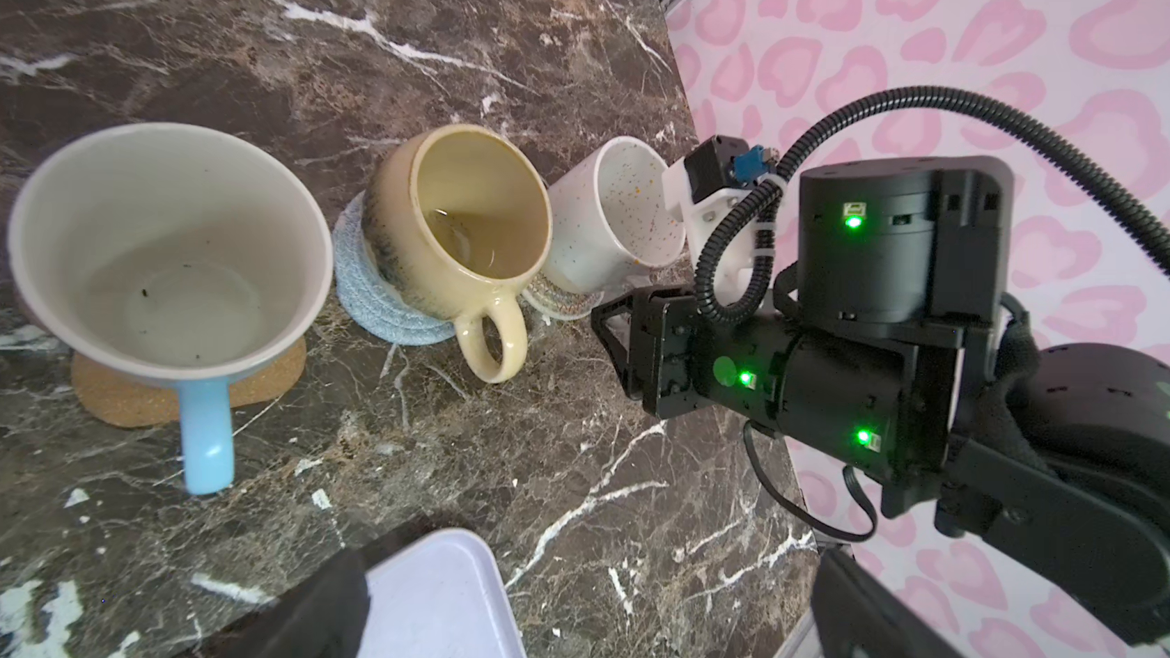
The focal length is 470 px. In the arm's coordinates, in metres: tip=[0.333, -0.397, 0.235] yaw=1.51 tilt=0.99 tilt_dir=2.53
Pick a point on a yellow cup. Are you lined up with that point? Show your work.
Yellow cup: pixel (455, 230)
Going straight down, the gripper lands at: (325, 516)
Offset right in the picture: about 0.053 m
Offset up in the picture: about 0.174 m
Picture right, in the arm's axes = (cos(yaw), sin(yaw)) = (cos(1.51), sin(1.51)) = (0.061, 0.998)
Picture up, in the arm's axes = (-sin(yaw), cos(yaw)) = (-0.998, 0.061)
Move = offset right * picture right + offset up * picture up = 0.053 * (0.061, 0.998) + 0.174 * (-0.998, 0.061) = (-0.170, 0.064) m
Target = tip + move = (0.333, -0.397) + (-0.170, 0.064) = (0.163, -0.333) m
Length of the move = sqrt((-0.170)^2 + 0.064^2) = 0.182 m
Lined up (within 0.02 m)? 0.182 >= 0.02, so no
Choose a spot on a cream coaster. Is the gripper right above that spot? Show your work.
Cream coaster: pixel (560, 303)
Going straight down, the gripper lands at: (325, 516)
Offset right in the picture: about 0.148 m
Offset up in the picture: about 0.144 m
Picture right, in the arm's axes = (cos(yaw), sin(yaw)) = (cos(1.51), sin(1.51)) = (0.061, 0.998)
Picture up, in the arm's axes = (-sin(yaw), cos(yaw)) = (-0.998, 0.061)
Move = offset right * picture right + offset up * picture up = 0.148 * (0.061, 0.998) + 0.144 * (-0.998, 0.061) = (-0.135, 0.156) m
Target = tip + move = (0.333, -0.397) + (-0.135, 0.156) = (0.198, -0.241) m
Length of the move = sqrt((-0.135)^2 + 0.156^2) = 0.206 m
Lined up (within 0.02 m)? 0.206 >= 0.02, so no
